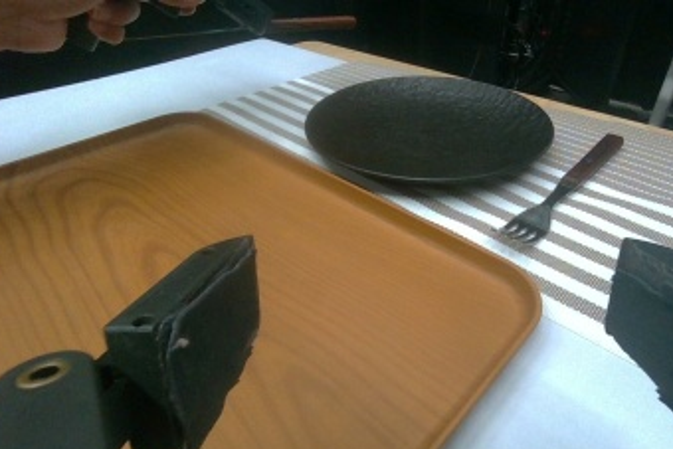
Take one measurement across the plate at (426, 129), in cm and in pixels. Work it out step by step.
Real size ≈ 20.4 cm
Edge pixels: (305, 130), (553, 130)
Apparent size = 553 - 305 = 248 px
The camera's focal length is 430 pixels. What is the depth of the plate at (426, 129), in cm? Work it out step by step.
Depth = focal length × real size / apparent size = 430 × 20.4 / 248 = 35.4 cm
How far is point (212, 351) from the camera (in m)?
0.071
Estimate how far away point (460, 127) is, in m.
0.385
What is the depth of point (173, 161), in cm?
35.4
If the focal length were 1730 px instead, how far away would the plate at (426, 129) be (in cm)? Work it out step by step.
Depth = focal length × real size / apparent size = 1730 × 20.4 / 248 = 142.3 cm
